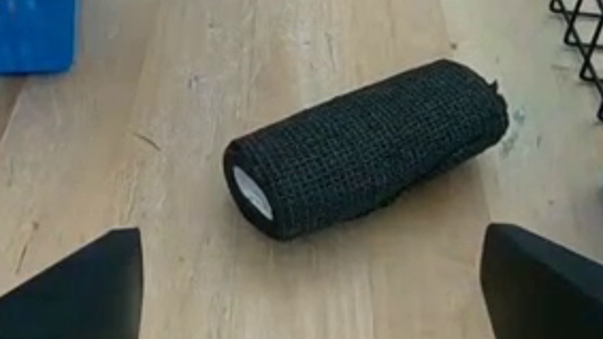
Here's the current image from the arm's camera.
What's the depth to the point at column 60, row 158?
~0.253 meters
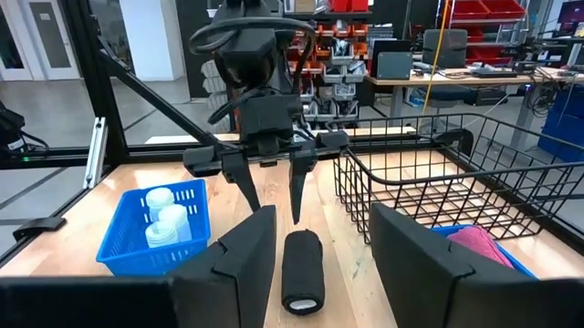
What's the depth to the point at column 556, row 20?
~4.295 meters
